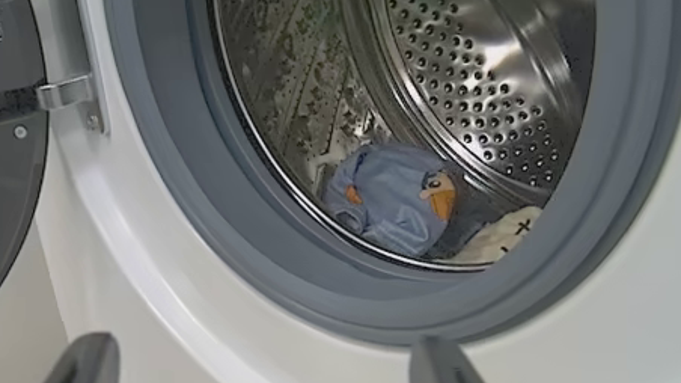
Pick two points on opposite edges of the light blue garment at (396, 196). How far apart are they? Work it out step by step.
True span ~ 8.2 cm
Endpoints: (332, 175), (434, 209)
Apparent span = sqrt((434 - 332)**2 + (209 - 175)**2) = 108 px
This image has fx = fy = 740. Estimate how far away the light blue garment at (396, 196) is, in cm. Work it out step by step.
Depth = focal length * true span / apparent span = 740 * 8.2 / 108 = 56.2 cm
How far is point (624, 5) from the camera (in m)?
0.25
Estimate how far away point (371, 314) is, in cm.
39.9
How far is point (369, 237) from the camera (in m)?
0.51
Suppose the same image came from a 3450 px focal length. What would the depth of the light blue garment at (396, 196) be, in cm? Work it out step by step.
Depth = focal length * true span / apparent span = 3450 * 8.2 / 108 = 261.9 cm
